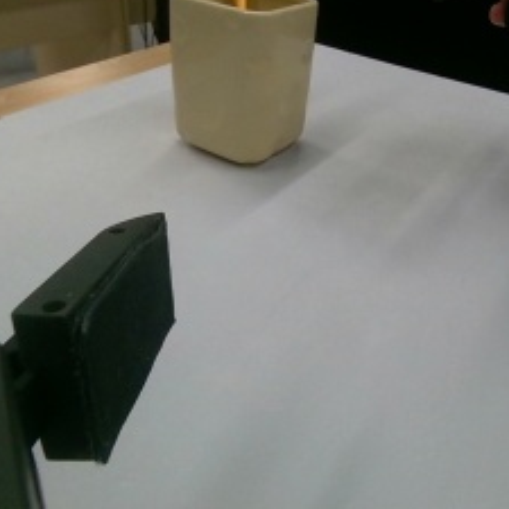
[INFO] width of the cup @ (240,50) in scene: 0.10 m
